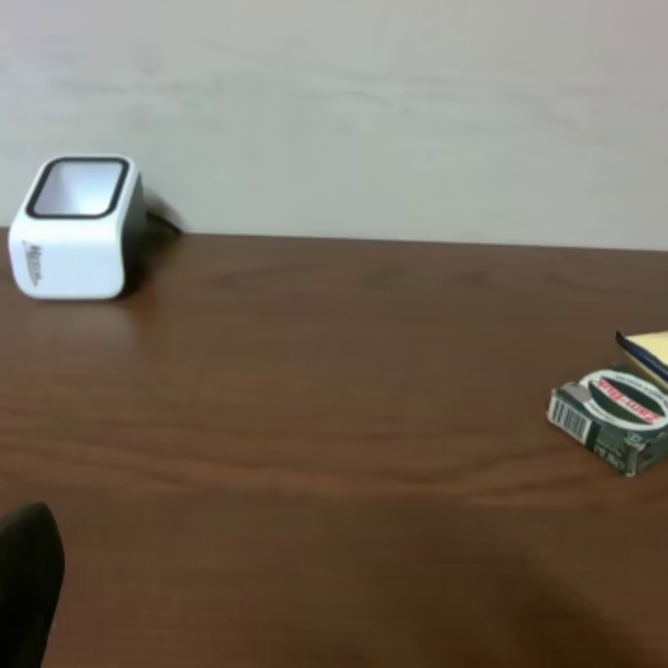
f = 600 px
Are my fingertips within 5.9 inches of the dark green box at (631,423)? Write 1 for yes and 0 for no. 0
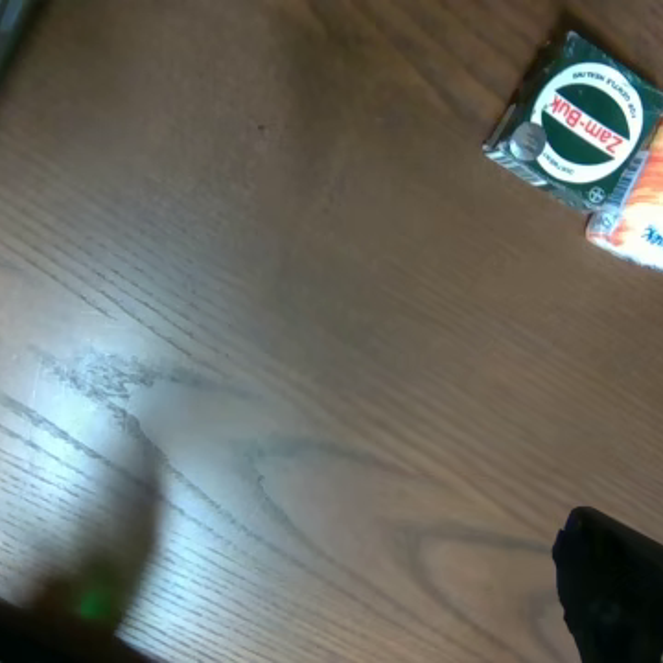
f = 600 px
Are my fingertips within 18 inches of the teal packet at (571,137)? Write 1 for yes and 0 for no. 1
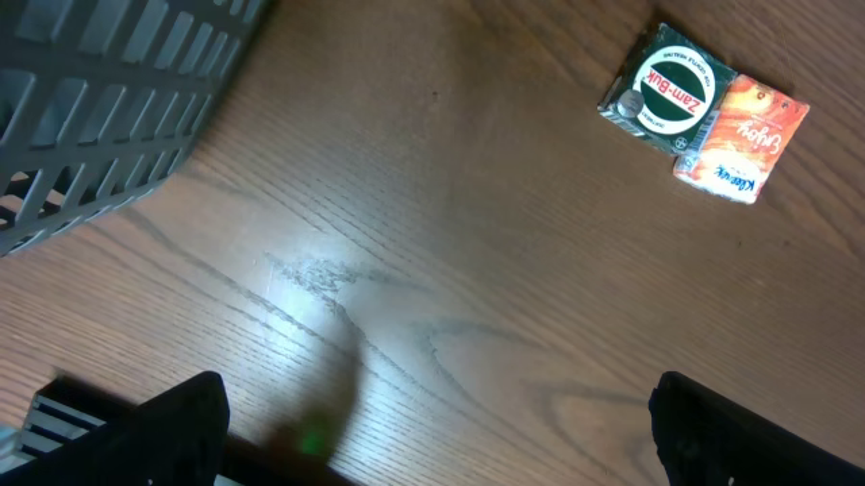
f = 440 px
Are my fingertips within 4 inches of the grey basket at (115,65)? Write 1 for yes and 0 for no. 0
